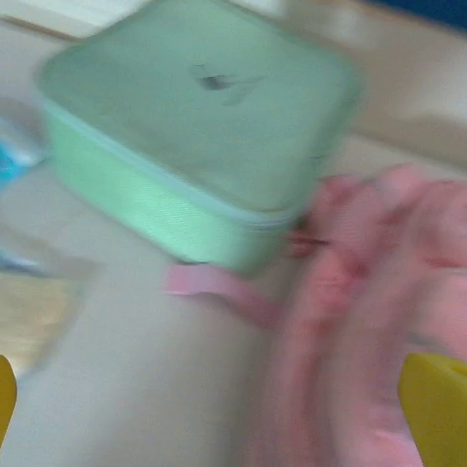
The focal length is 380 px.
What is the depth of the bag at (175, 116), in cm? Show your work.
Real span ≈ 21.9 cm
Edges: (54, 58), (315, 184)
Span in pixels = √((315 − 54)² + (184 − 58)²) = 290 px
Depth = focal length × real span / span in pixels = 380 × 21.9 / 290 = 28.7 cm
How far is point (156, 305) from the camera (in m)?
0.29
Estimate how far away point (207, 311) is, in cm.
29.9
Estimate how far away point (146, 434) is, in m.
0.24
